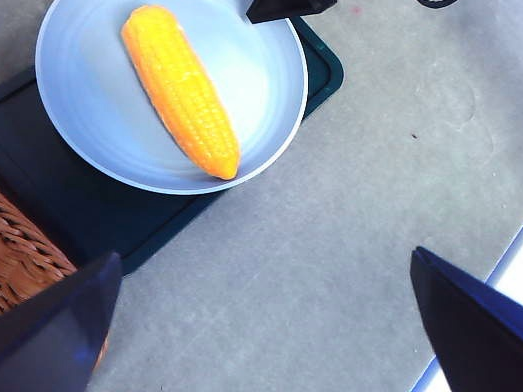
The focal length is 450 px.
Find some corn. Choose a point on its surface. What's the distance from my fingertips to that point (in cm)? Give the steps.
Where the fingertips would meet: at (271, 261), depth: about 12.3 cm
Corn: at (181, 89), depth: about 32.5 cm
Forward = object depth - fingertip depth = 32.5 - 12.3 = 20.2 cm
Right of the fingertips: about -6.3 cm
Down from the fingertips: about -7.5 cm
Straight-line distance = sqrt(forward^2 + right^2 + down^2) = sqrt(20.2^2 + (-6.3)^2 + (-7.5)^2) = 22.4 cm
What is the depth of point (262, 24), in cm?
40.1
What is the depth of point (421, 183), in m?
0.41
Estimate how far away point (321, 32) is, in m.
0.43
